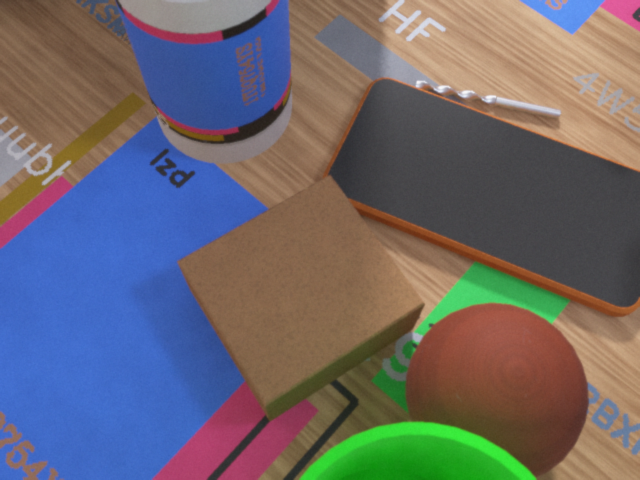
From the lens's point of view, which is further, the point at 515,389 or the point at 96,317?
the point at 96,317

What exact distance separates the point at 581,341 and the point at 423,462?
97 mm

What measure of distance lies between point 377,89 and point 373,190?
2.06 inches

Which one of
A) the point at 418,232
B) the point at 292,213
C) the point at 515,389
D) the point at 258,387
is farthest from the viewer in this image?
the point at 418,232

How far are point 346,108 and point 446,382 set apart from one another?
0.15 metres

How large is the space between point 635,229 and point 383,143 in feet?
0.37

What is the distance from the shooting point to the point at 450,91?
332 millimetres

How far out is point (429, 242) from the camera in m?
0.30

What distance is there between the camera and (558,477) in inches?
10.53

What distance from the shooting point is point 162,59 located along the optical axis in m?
0.26

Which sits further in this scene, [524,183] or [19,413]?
[524,183]

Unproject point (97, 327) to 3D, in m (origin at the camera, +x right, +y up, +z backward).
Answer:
(-0.091, -0.036, -0.288)

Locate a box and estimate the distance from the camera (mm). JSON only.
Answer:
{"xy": [301, 295], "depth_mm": 258}

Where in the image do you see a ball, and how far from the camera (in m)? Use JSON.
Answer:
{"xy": [501, 382], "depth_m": 0.220}

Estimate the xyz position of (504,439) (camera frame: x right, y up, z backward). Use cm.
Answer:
(5.7, -6.2, -21.9)

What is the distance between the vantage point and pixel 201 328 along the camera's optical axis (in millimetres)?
289

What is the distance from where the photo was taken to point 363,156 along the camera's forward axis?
312mm

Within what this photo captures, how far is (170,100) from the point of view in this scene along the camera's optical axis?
0.28 m

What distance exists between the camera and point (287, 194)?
31.3 centimetres
